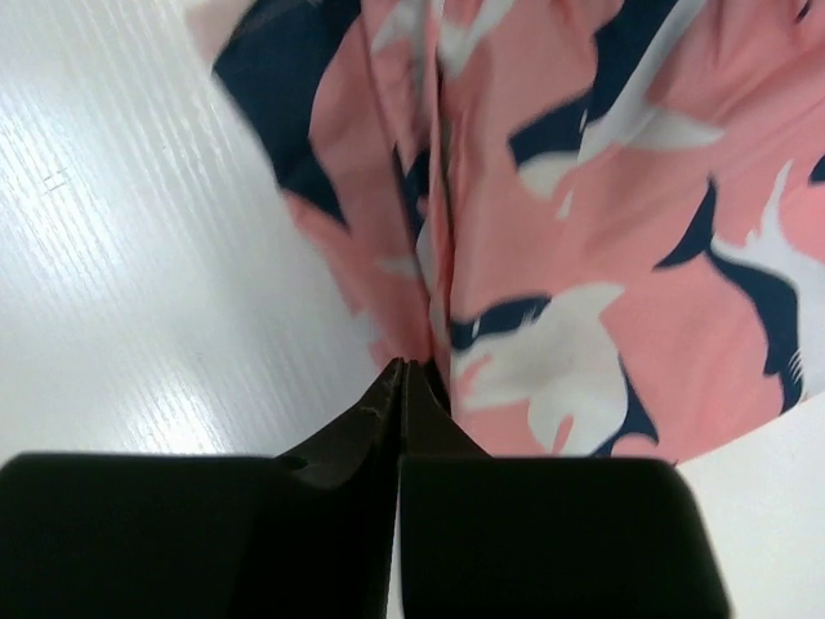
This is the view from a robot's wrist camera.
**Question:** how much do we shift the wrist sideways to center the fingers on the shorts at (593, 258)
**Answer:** Estimate: 6.8 cm to the right.

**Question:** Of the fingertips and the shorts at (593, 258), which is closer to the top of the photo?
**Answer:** The shorts at (593, 258) is closer to the top edge than the fingertips.

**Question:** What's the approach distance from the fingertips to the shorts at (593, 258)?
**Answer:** I'd say 5.2 cm.

